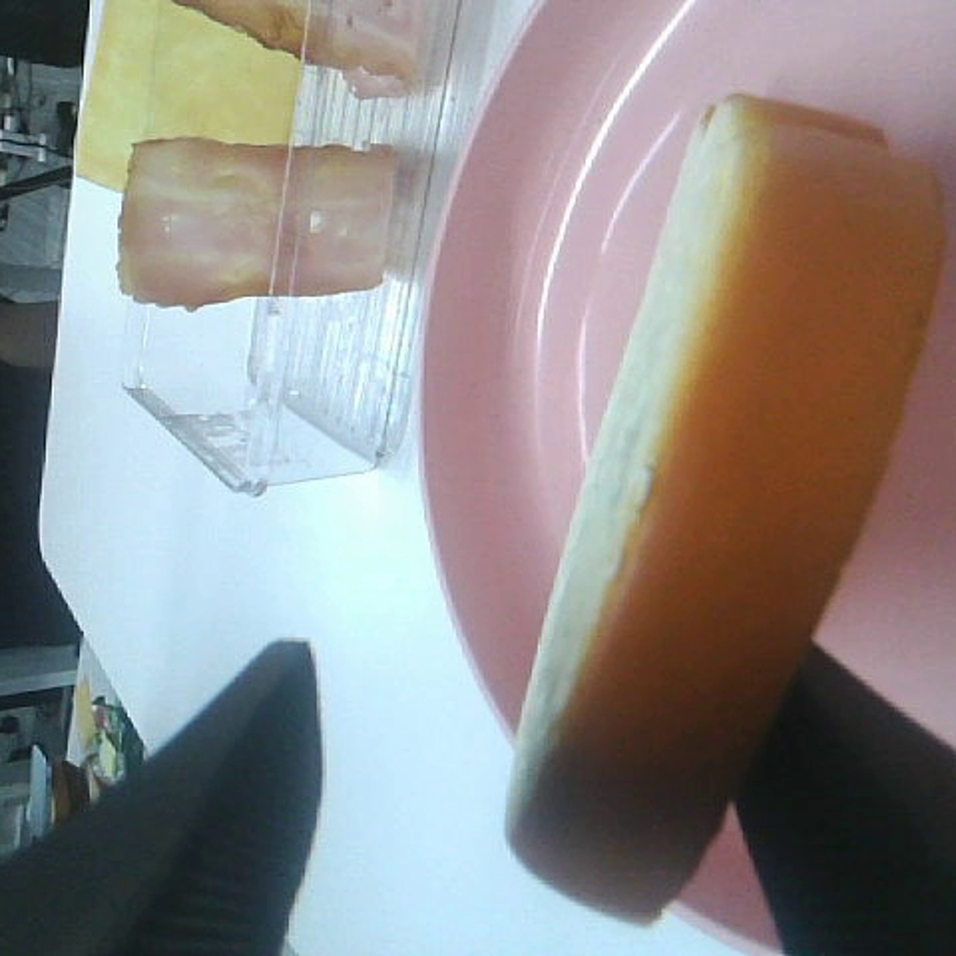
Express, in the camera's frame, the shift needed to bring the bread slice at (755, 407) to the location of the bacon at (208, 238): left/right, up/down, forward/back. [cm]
Left: 10.3cm, up: 5.2cm, forward: 18.4cm.

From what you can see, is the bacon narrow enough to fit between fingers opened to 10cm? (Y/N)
Y.

